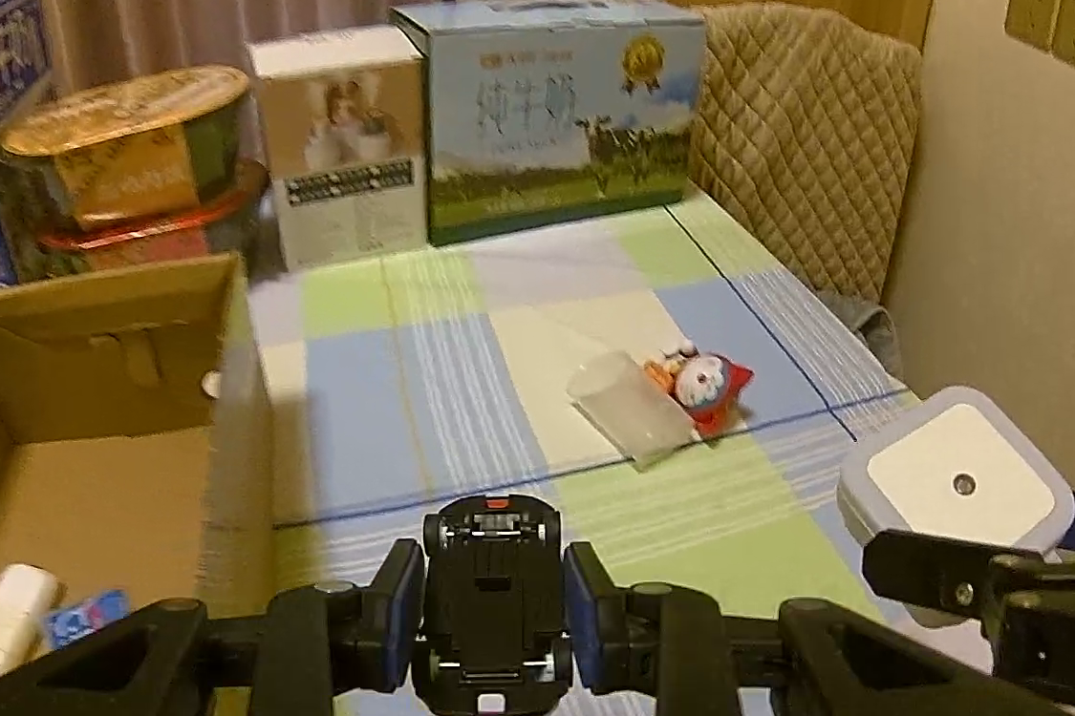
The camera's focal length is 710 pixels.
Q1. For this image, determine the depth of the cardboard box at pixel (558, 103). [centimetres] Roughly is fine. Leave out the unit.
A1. 59

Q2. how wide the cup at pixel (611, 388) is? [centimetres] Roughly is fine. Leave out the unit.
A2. 5

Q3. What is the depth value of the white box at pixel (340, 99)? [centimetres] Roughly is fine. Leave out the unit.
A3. 52

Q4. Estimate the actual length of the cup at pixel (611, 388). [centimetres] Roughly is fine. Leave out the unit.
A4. 8

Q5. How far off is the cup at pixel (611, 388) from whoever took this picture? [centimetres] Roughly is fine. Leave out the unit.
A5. 47

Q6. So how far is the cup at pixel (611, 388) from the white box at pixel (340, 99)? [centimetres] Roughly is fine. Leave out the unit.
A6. 31

